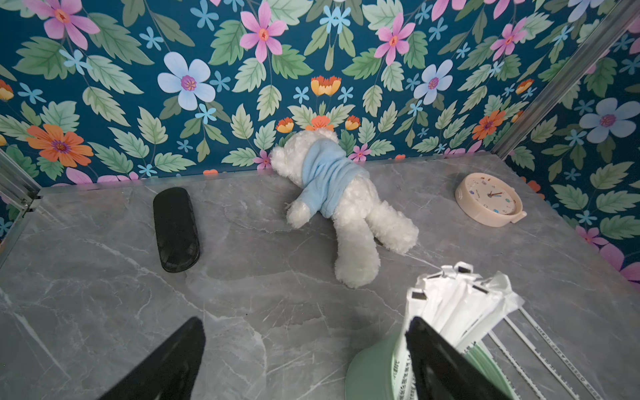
Looking at the surface at (96, 109) and the surface at (393, 80), the one further back is the surface at (393, 80).
distance from the surface at (521, 389) to the surface at (366, 270) is roughly 26.3 cm
Looking through the camera, the surface at (297, 99) is about 43.9 cm away.
